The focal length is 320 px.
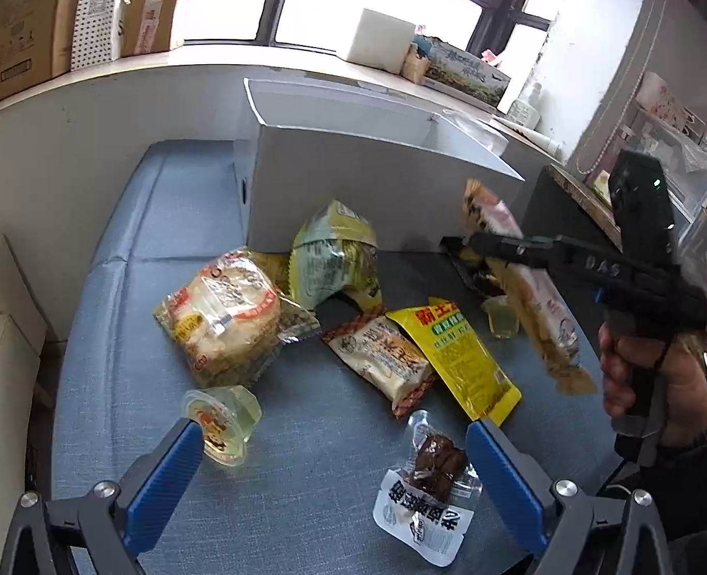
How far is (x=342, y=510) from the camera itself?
0.151 m

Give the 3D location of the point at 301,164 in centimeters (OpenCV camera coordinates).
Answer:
(-3.8, -9.4, 22.6)

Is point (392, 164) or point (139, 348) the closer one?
point (139, 348)

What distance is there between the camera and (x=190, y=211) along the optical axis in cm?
29.4

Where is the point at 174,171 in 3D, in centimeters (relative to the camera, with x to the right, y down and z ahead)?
(-22.7, -15.8, 34.7)

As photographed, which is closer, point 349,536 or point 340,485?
point 349,536

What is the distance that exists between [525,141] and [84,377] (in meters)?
0.878

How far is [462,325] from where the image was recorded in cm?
25.6

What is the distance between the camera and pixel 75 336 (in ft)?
0.555

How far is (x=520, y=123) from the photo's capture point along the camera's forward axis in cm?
74.0

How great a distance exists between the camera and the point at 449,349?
0.787 feet

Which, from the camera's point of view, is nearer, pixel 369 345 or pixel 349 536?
pixel 349 536

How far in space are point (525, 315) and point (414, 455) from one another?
131 millimetres

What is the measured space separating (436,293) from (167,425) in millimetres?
261

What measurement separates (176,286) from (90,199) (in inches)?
16.45

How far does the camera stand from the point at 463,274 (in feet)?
1.136

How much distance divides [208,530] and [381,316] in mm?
195

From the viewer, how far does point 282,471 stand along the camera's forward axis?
15.8 centimetres

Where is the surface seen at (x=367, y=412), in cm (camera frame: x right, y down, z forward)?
(1.0, 8.4, 20.2)

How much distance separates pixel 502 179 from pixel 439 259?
11.8cm

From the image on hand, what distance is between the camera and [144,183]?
31.3 cm

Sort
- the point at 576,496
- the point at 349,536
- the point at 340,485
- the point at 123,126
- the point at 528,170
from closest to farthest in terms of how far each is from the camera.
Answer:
the point at 576,496 → the point at 349,536 → the point at 340,485 → the point at 123,126 → the point at 528,170

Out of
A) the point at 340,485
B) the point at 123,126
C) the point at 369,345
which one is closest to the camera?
the point at 340,485
